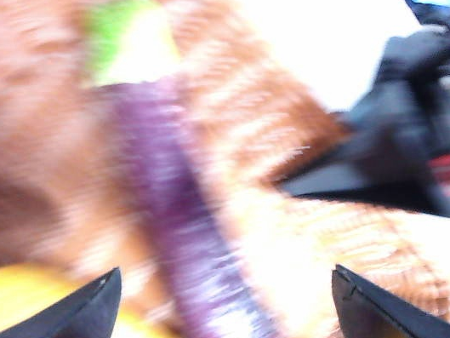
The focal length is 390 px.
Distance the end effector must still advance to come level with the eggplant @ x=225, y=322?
About 2.9 cm
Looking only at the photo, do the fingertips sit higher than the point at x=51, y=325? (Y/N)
Y
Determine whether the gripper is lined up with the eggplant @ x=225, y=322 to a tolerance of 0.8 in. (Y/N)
N
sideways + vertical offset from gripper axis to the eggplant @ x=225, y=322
Left by 0.1 cm, down by 4.0 cm
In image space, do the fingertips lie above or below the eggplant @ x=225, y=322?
Above
